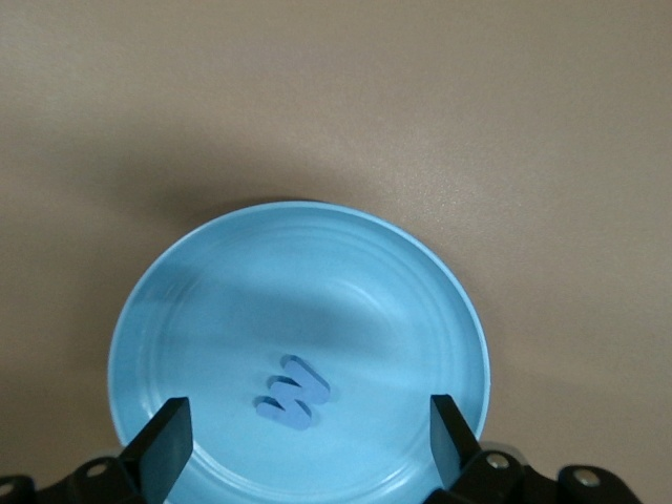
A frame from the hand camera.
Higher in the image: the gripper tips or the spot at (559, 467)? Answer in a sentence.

In the image, the gripper tips appear higher than the spot at (559, 467).

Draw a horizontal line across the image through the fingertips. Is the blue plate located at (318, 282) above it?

Yes.

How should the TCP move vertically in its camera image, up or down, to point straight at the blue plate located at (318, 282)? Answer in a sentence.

In the wrist camera image, pointing straight at the blue plate located at (318, 282) requires the gripper to move up.

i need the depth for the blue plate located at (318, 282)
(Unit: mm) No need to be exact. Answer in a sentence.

Seen from the camera, the blue plate located at (318, 282) lies at a depth of 221mm.

